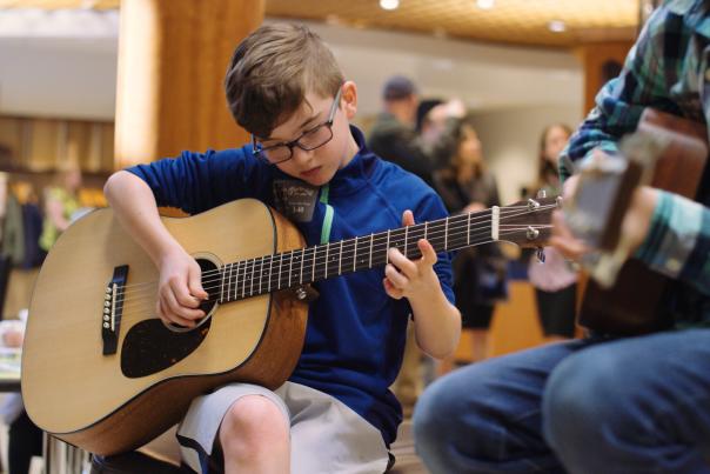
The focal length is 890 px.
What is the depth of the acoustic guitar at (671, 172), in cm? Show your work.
Endpoints: (671, 115), (620, 337)
Actual span ≈ 31.2 cm
Apparent span = √((671 − 620)² + (337 − 115)²) = 228 px
Depth = focal length × actual span ÷ apparent span = 890 × 31.2 ÷ 228 = 121.8 cm
